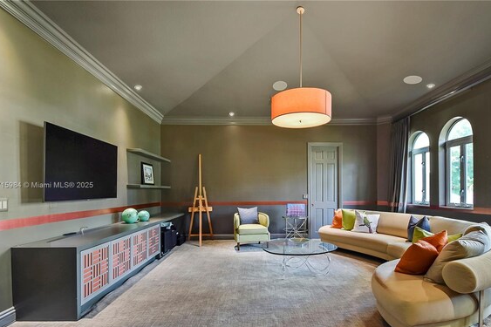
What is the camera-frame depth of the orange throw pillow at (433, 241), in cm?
277.3
